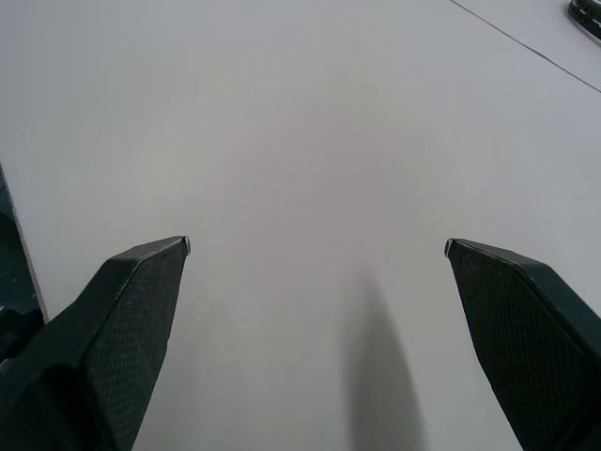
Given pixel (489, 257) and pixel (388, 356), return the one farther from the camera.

Pixel (388, 356).

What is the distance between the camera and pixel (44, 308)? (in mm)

106mm.

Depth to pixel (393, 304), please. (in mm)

130mm.

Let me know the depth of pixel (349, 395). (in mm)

110mm.

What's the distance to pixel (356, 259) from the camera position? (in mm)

138mm.

